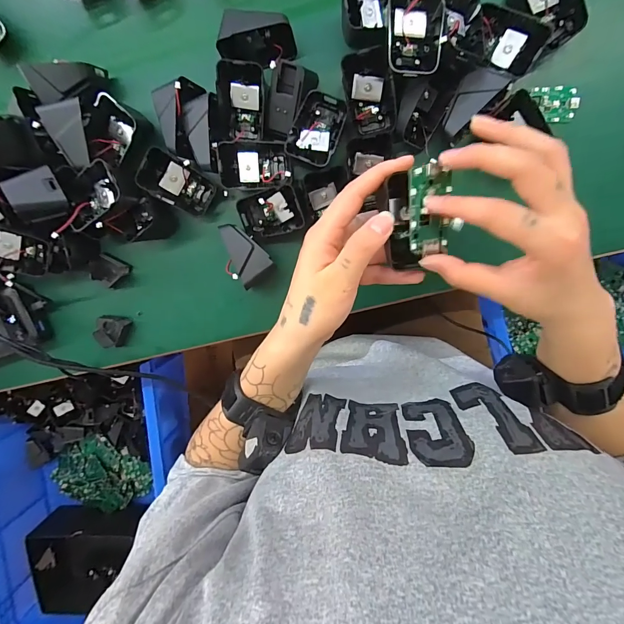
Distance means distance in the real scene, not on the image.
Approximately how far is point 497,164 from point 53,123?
1.269 feet

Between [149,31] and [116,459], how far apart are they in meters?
0.794

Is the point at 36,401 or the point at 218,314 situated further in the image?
the point at 36,401

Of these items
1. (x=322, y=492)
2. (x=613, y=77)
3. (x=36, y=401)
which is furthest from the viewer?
(x=36, y=401)

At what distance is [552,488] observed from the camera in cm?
19.6

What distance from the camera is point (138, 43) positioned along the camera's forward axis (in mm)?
362

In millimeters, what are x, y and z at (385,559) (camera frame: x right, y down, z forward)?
(37, 123, 180)

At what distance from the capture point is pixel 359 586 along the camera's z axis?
0.168 meters

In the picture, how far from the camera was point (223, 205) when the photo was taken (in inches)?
15.04

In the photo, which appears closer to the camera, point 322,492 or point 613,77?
point 322,492

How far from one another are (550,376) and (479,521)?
0.563ft

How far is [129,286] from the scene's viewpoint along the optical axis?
0.407 meters

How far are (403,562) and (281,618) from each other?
0.062 metres

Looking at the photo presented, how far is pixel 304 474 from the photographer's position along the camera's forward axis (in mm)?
233

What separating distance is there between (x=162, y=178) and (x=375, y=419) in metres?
0.307

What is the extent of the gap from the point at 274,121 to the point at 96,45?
220mm

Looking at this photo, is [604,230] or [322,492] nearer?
[322,492]

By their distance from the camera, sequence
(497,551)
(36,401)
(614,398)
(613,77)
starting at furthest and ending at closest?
(36,401) → (613,77) → (614,398) → (497,551)

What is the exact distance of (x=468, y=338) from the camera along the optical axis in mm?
488

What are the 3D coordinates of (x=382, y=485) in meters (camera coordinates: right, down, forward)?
(0.043, 0.104, 0.216)

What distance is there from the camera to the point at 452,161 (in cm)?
21.6

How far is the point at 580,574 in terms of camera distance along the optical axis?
15.8 cm

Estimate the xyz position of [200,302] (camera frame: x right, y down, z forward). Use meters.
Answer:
(-0.126, -0.012, 0.400)
